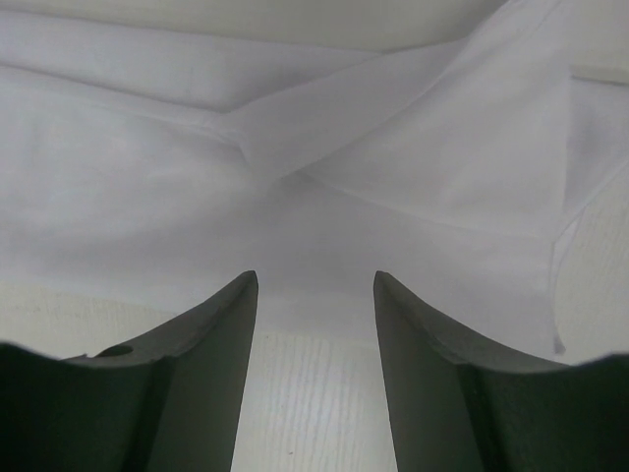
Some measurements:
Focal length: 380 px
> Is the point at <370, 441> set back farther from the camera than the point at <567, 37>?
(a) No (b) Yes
b
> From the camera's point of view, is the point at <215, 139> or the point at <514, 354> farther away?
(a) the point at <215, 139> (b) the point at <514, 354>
a
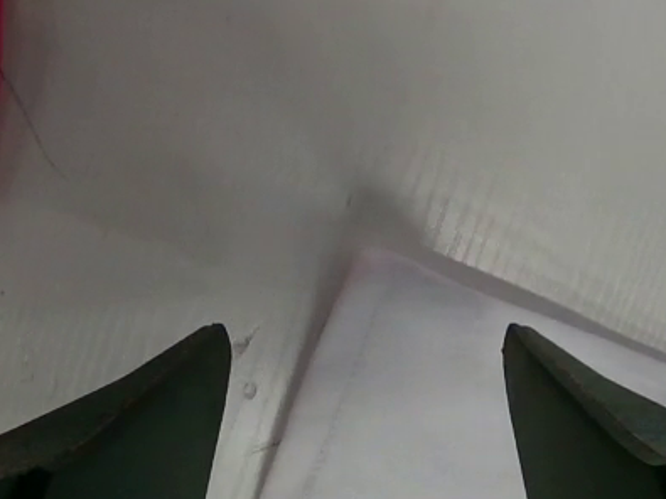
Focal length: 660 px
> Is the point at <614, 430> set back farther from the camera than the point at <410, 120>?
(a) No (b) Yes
a
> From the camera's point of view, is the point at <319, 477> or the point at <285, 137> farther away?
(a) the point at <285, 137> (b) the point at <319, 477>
b
